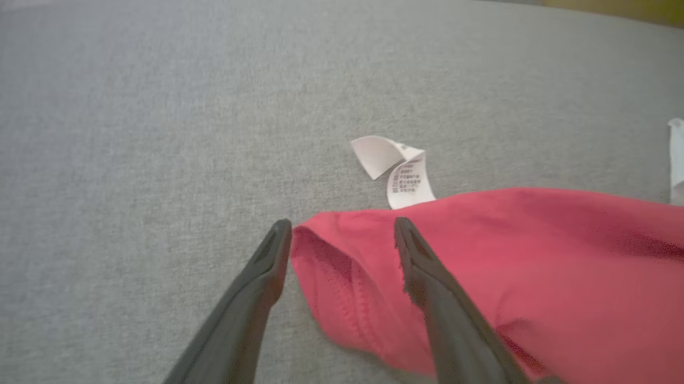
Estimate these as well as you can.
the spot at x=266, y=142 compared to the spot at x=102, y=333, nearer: the spot at x=102, y=333
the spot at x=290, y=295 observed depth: 114 mm
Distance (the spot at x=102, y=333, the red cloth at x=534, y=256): 194 mm
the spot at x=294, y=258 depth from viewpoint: 118 mm
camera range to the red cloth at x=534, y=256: 124 mm
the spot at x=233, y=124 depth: 149 mm
